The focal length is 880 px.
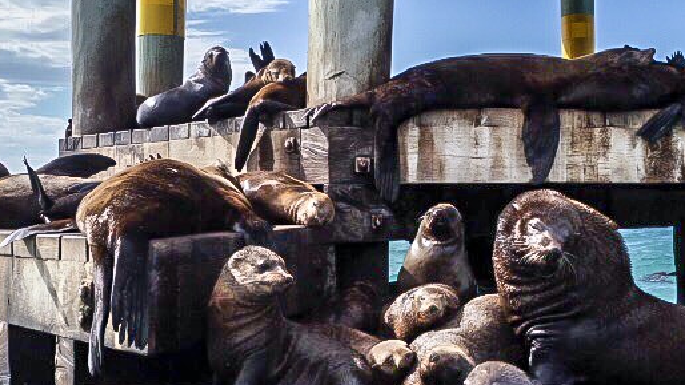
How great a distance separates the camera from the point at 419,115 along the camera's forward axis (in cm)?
549

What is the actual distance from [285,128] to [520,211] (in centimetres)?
214

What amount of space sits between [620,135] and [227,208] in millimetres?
2670

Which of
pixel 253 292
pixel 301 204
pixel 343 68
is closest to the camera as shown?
pixel 253 292

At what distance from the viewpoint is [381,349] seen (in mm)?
3991

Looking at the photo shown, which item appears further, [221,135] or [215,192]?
[221,135]

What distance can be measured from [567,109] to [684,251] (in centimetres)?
352

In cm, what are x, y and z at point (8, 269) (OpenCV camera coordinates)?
(-192, 45, 510)

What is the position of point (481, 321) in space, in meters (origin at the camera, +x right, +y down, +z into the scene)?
(0.65, 0.61, 4.14)

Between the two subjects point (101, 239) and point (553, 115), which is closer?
point (101, 239)

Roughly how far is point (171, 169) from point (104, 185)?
34 cm

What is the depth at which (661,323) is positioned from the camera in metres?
3.80

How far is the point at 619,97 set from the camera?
5.66 metres

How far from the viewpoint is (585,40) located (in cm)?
1438

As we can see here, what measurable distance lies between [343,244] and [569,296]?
5.66 ft

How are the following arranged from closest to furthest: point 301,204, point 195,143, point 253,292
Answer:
point 253,292, point 301,204, point 195,143

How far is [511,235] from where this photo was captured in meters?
4.01

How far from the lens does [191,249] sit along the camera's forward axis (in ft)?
13.3

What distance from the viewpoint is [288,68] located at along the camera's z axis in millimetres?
7162

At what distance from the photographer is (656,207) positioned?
616 centimetres

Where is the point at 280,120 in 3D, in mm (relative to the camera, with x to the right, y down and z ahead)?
(-411, -477, 5850)

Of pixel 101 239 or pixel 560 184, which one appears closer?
pixel 101 239

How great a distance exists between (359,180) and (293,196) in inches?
20.1
